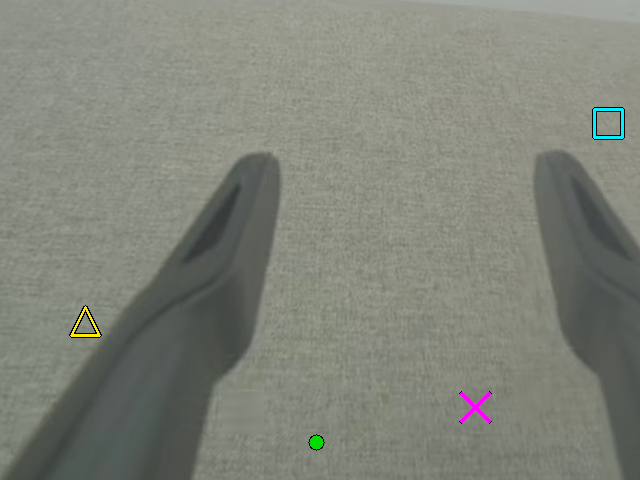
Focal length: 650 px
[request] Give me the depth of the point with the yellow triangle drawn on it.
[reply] 212 millimeters
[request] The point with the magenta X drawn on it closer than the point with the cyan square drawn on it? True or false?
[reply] true
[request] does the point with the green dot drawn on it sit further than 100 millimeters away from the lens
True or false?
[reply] true
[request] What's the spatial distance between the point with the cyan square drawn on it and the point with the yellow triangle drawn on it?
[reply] 232 millimeters
